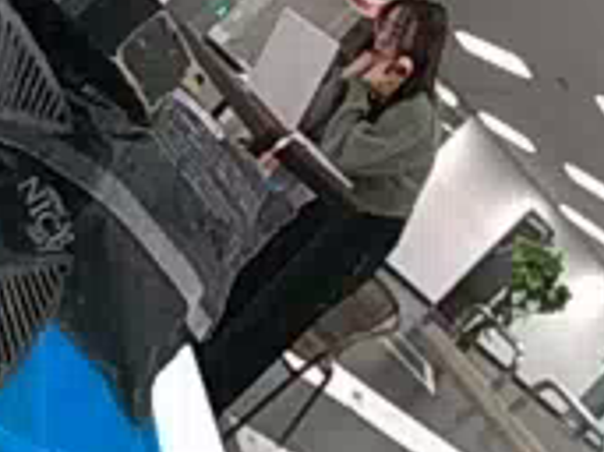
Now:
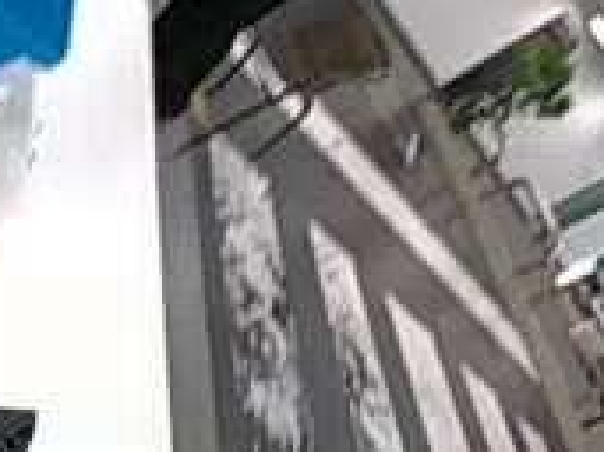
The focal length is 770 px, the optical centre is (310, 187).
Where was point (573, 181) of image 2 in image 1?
[595, 367]
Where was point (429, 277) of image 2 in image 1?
out of view
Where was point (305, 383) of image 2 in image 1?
out of view
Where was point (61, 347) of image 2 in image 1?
out of view
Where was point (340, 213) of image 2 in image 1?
out of view
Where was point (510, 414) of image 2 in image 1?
out of view
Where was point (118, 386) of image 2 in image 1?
out of view
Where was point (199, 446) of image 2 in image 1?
out of view
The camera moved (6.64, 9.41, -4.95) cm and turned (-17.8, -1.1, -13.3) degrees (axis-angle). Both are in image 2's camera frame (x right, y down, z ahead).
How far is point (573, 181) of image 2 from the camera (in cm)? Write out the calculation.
In image 1: (595, 367)
Lens distortion: small
Without the rotation = (595, 367) rotated by (17.8, 1.1, 13.3) degrees = (581, 187)
Parallax in x = 581 - 573 = 8 px, too small to triangulate
Depth ≈ 723.6 cm
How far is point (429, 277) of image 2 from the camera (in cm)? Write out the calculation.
In image 1: out of view, so can't triangulate
Depth ≈ 496.0 cm
